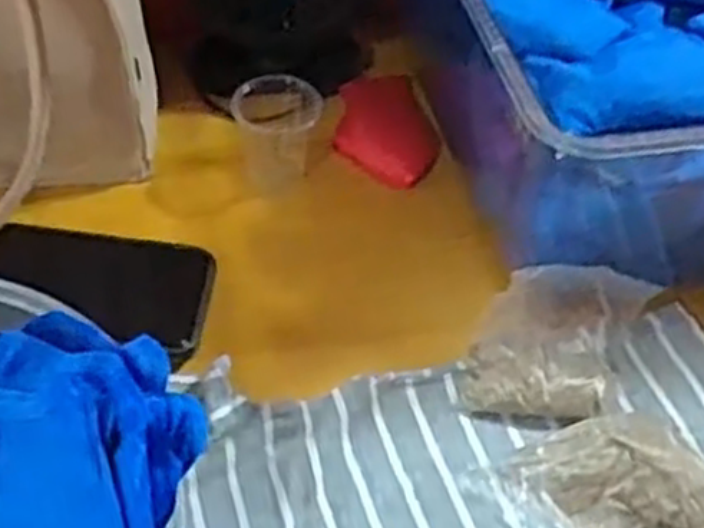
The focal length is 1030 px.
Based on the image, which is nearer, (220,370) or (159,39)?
(220,370)

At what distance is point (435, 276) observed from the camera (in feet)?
1.845

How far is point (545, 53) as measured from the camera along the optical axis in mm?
495

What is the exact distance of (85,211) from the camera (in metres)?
0.570

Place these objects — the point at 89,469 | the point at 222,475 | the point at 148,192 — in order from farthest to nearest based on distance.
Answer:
the point at 148,192 → the point at 222,475 → the point at 89,469

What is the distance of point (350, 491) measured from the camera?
47.3cm

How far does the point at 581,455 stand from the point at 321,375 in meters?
0.126

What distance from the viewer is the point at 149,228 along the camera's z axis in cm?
57.2

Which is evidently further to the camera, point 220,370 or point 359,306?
point 359,306

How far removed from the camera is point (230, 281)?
54.9cm

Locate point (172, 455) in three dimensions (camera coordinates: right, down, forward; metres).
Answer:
(-0.060, 0.064, 0.341)

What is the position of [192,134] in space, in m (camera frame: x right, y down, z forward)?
(-0.098, -0.080, 0.627)

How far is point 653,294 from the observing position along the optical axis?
1.794 ft

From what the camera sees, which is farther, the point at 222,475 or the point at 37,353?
the point at 222,475

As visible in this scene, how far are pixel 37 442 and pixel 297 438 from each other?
14.3cm

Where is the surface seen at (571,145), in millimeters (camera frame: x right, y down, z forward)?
(91, -49, 436)

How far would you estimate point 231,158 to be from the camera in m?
0.618

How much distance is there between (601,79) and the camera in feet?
1.551

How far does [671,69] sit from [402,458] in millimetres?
220

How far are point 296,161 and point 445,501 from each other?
230 millimetres

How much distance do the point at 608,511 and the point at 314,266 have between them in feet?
0.638

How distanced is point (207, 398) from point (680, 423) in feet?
0.747

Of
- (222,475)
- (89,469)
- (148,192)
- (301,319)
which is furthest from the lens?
(148,192)
